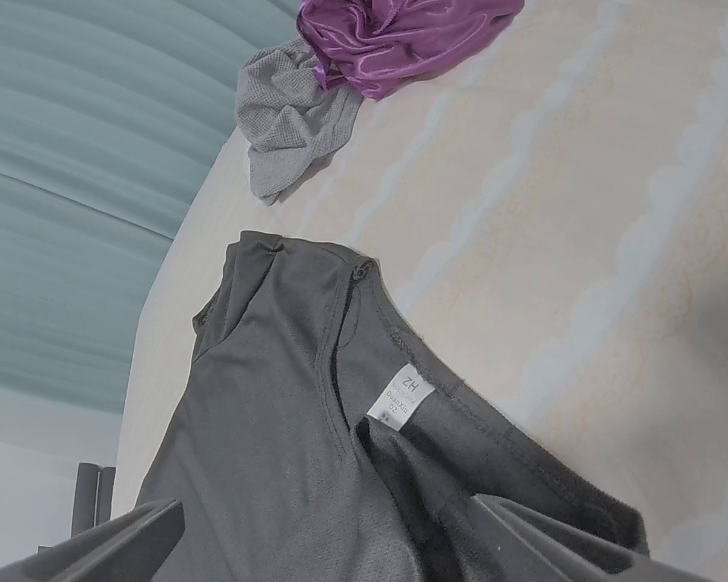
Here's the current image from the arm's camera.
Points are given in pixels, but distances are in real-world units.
Question: Report the point-to-point distance between the point at column 117, row 337 and the point at column 162, row 394.
Answer: ~166.3 centimeters.

Question: Report the point-to-point distance between the point at column 578, row 509 and the point at column 415, row 154.
Answer: ~20.8 centimeters.

Question: Report the point-to-point distance between the point at column 372, row 195 and the point at column 119, row 458.
Answer: ~103.4 centimeters.

